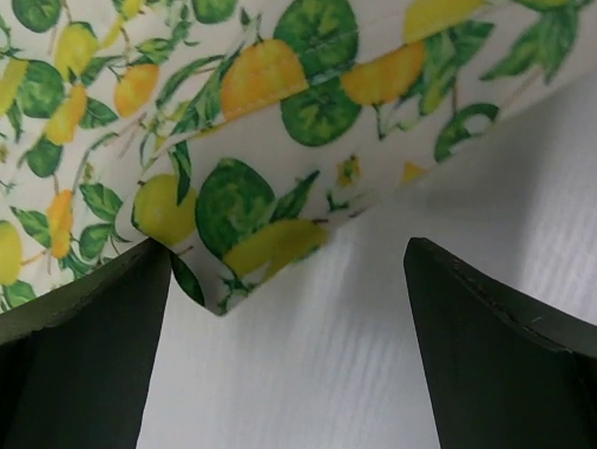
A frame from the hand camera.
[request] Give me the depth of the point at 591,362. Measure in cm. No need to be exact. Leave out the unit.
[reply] 7
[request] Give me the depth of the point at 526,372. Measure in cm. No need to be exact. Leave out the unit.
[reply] 8
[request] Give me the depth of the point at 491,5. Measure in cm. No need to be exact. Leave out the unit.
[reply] 13
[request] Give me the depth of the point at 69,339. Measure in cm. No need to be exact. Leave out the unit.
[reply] 8
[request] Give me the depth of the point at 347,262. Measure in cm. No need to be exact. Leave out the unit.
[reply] 16
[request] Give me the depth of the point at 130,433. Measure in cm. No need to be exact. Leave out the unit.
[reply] 12
